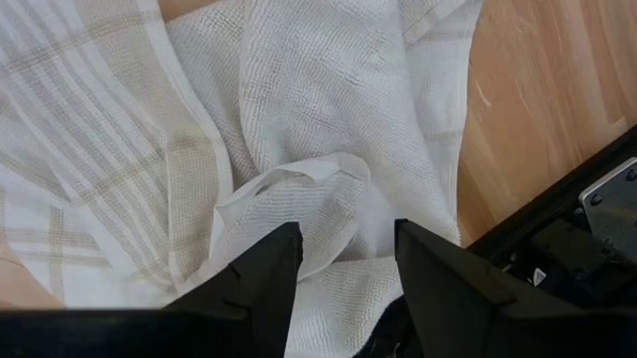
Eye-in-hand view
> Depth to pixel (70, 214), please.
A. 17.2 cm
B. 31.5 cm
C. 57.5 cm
A
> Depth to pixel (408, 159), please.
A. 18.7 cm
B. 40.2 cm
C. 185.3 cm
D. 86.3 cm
A
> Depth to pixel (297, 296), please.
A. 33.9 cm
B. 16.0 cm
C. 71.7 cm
B
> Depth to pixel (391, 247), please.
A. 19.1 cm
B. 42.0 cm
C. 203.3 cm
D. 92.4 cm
A
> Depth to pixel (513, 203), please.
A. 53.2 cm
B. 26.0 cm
B
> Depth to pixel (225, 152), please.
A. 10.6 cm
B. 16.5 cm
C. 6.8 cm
B
